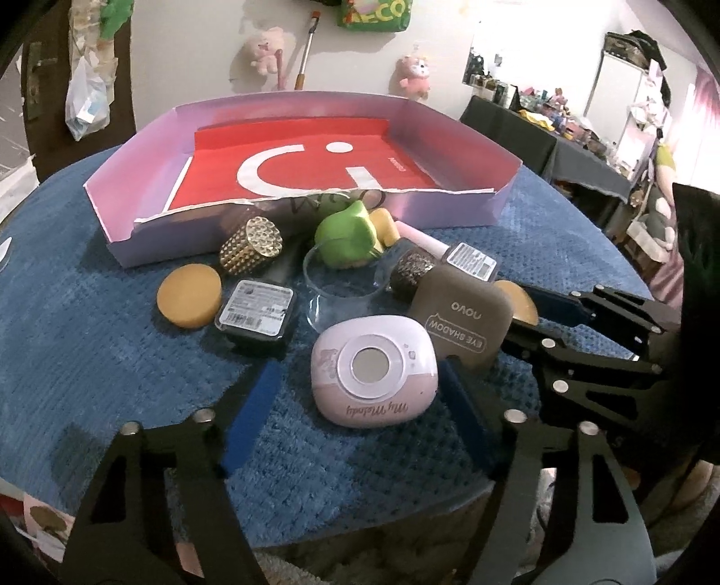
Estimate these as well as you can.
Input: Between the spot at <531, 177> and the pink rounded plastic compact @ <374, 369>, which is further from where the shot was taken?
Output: the spot at <531, 177>
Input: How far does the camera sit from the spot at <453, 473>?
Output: about 0.095m
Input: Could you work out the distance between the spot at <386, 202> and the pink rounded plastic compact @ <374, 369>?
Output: about 0.111m
